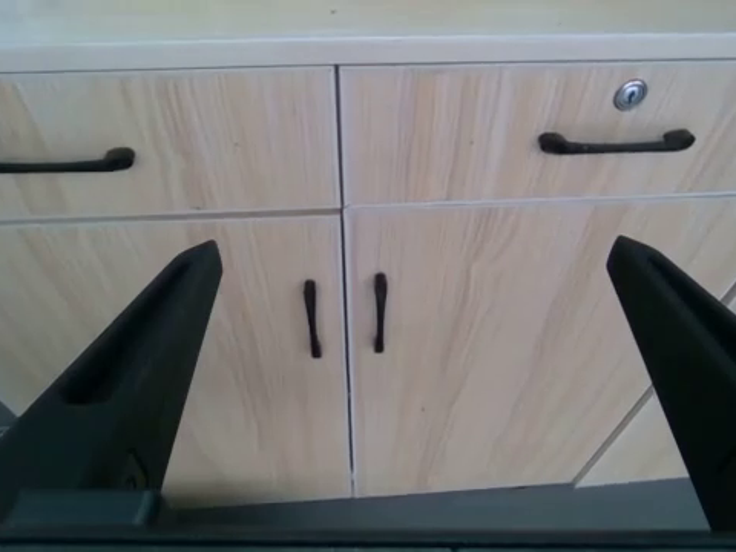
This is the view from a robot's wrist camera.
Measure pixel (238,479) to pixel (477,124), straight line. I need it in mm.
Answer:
907mm
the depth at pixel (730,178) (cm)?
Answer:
48.0cm
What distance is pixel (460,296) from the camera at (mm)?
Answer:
572mm
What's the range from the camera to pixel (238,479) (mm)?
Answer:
1033mm
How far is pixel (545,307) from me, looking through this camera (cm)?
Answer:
61.1cm
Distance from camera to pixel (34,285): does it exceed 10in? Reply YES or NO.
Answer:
YES
